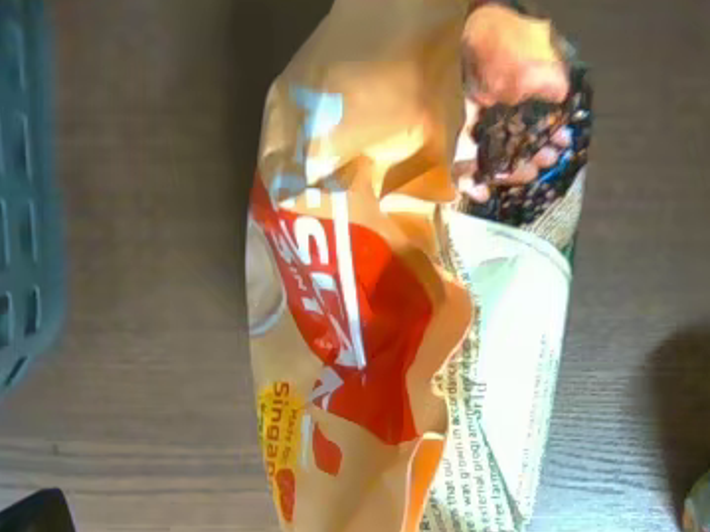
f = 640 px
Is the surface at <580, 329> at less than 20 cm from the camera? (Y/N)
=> N.
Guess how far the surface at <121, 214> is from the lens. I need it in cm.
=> Close to 33 cm.
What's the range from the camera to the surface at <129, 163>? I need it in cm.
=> About 33 cm.
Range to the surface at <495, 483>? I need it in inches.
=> I'd estimate 7 in.
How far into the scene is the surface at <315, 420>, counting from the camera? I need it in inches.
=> Roughly 7 in.
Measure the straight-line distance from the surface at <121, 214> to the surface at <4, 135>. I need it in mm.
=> Around 73 mm, point to point.
